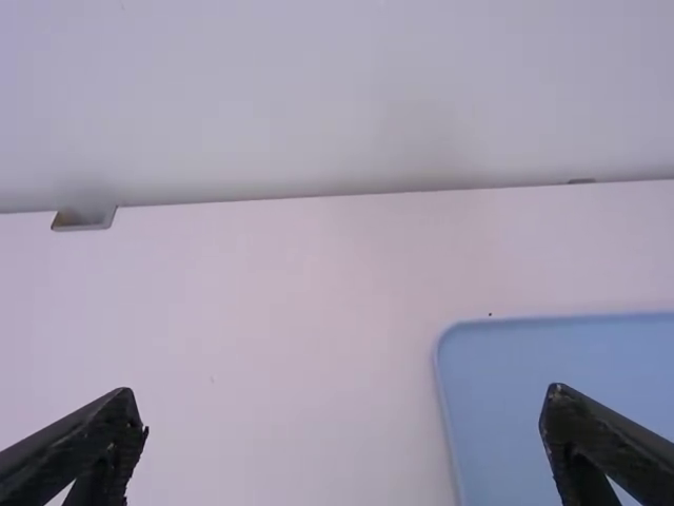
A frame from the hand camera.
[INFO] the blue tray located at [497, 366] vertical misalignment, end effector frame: 158 millimetres down
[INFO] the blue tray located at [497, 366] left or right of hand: right
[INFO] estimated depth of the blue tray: 343 millimetres
